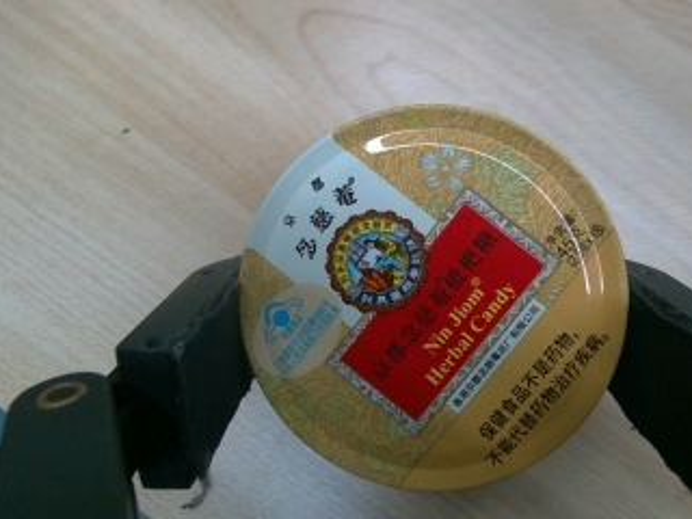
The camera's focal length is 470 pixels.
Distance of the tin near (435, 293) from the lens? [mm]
Depth: 75 mm.
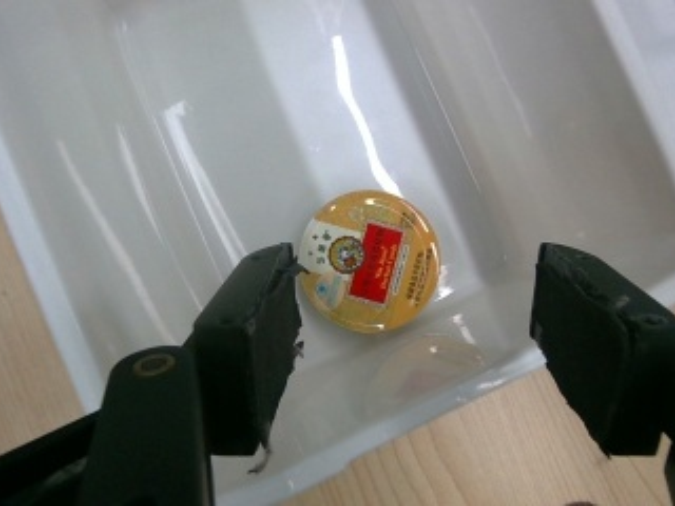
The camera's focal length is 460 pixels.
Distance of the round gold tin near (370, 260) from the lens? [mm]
Depth: 225 mm.
